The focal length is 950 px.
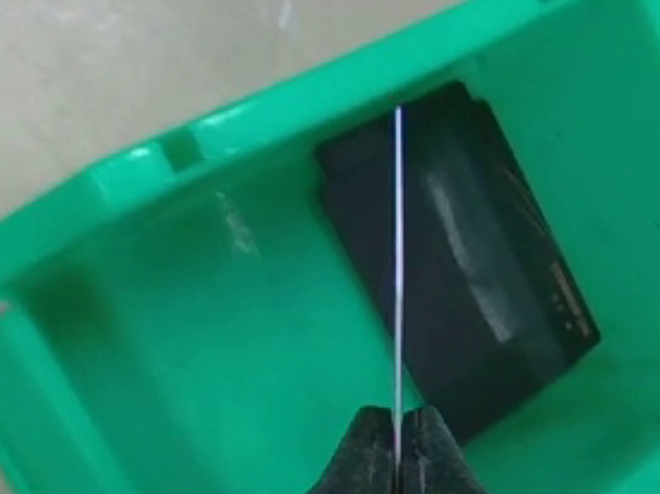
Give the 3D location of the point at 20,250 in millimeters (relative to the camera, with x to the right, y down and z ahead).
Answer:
(-57, 1, 181)

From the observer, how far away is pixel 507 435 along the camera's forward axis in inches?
10.45

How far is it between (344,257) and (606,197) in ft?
0.245

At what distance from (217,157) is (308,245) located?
0.089m

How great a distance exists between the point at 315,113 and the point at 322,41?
0.094 m

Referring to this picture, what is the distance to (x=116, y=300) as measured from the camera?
24.3cm

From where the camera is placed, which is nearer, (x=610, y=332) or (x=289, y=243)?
(x=289, y=243)

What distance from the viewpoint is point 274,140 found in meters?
0.181

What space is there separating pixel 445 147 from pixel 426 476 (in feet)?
0.589

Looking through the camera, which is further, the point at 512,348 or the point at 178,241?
the point at 512,348

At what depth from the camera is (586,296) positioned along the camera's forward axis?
0.940 ft

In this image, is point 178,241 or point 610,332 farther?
point 610,332

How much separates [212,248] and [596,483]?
0.377ft

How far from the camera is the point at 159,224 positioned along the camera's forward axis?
0.815 ft

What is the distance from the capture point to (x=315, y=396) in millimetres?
259

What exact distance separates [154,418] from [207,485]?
0.075ft

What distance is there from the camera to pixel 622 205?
0.834ft

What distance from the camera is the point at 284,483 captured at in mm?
254

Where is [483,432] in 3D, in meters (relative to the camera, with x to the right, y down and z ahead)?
(0.045, 0.055, 0.273)

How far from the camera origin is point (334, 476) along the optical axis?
0.107 m

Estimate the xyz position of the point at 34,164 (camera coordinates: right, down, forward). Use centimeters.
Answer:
(-7.2, -2.0, 24.1)
